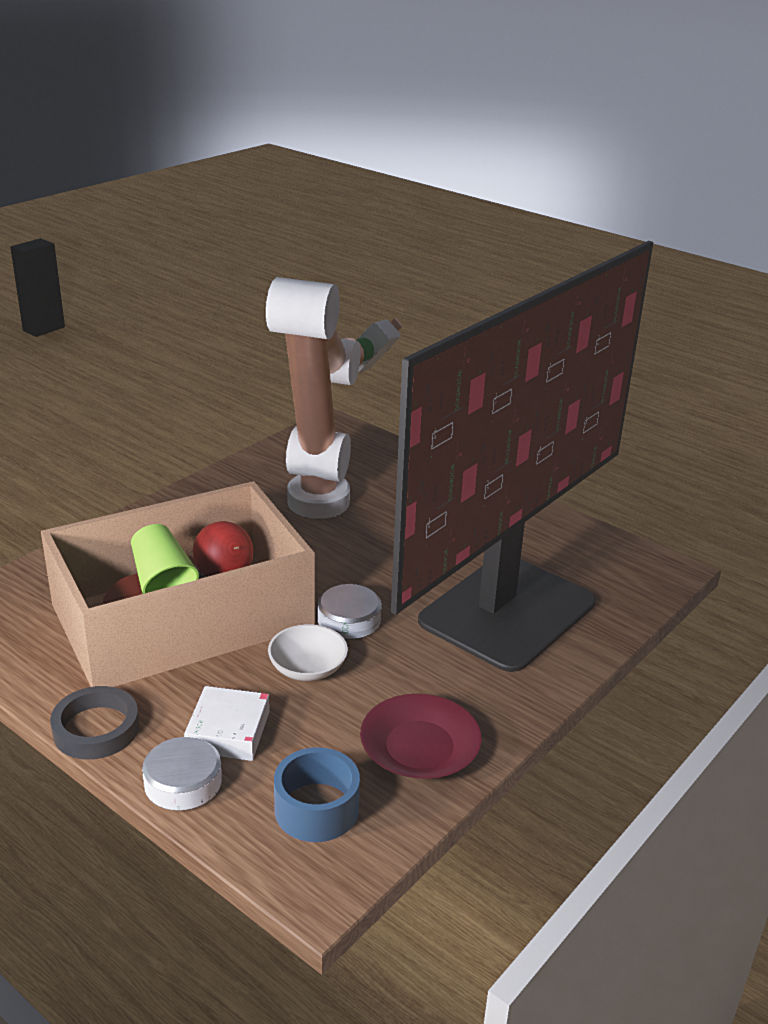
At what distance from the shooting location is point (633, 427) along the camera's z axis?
3.986 meters

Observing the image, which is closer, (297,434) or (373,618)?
(373,618)

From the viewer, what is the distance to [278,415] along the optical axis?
3.974m

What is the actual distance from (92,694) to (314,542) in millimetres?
448

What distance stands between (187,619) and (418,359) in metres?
0.476

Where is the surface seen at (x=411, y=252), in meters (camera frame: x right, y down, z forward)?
(0.137, -1.289, 5.511)

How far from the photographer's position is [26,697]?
1.354 m

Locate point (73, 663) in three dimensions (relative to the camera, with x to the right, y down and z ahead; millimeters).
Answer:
(-395, 193, 1411)

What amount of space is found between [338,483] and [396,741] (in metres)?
0.547

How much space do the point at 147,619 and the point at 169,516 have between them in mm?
214

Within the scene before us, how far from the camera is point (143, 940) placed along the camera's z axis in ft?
6.937

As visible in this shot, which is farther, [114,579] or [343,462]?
[343,462]

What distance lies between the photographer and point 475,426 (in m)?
1.265

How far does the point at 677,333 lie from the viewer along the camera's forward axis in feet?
15.554

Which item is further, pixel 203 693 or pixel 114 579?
pixel 114 579

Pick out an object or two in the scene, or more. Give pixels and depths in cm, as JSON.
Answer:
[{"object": "can", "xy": [350, 610], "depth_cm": 146.6}]

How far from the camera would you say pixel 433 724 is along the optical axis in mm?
1332

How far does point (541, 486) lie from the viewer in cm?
146.0
